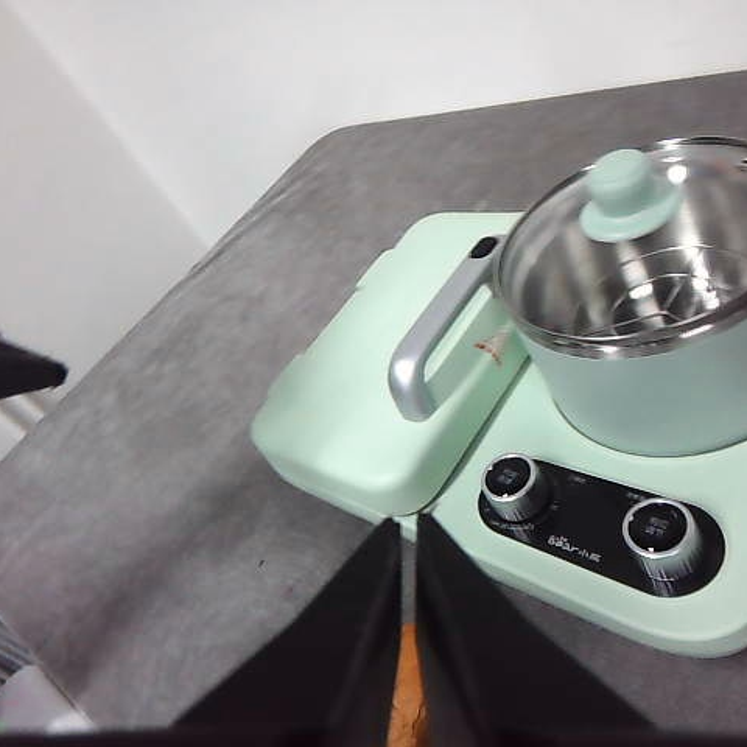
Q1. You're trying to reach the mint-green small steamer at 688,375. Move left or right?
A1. right

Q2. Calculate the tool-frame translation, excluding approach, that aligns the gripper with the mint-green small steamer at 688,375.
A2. 13.2 cm right, then 4.9 cm down

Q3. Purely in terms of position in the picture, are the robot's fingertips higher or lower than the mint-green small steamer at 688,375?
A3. lower

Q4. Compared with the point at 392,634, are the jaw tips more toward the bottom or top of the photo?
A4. top

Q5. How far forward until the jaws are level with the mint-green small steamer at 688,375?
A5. about 20.1 cm

